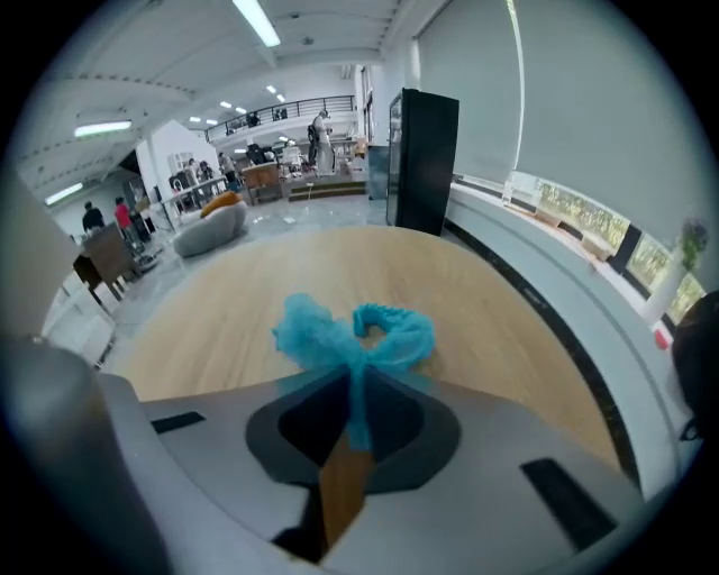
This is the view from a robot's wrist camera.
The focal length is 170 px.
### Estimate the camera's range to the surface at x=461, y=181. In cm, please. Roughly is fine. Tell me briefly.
From the lens, the surface at x=461, y=181 is about 142 centimetres away.

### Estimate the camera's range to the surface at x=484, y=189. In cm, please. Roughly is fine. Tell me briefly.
From the lens, the surface at x=484, y=189 is about 114 centimetres away.

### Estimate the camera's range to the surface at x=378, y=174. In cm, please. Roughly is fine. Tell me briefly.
From the lens, the surface at x=378, y=174 is about 220 centimetres away.

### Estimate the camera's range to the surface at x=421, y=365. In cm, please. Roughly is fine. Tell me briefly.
From the lens, the surface at x=421, y=365 is about 11 centimetres away.

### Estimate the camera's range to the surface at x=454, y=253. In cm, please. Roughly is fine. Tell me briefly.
From the lens, the surface at x=454, y=253 is about 23 centimetres away.

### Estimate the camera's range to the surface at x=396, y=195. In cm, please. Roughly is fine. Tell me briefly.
From the lens, the surface at x=396, y=195 is about 115 centimetres away.

